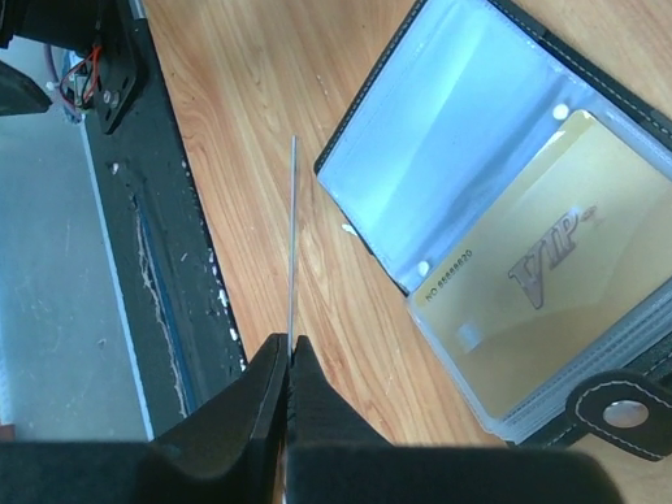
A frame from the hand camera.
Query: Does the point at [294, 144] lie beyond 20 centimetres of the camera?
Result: yes
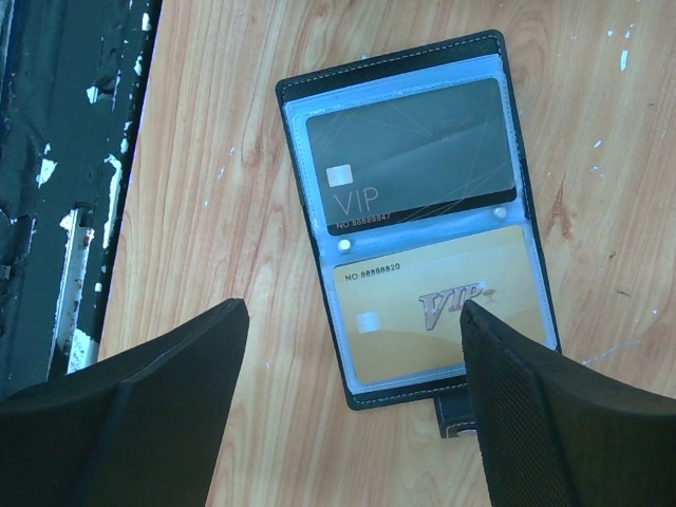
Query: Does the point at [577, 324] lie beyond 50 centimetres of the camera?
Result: no
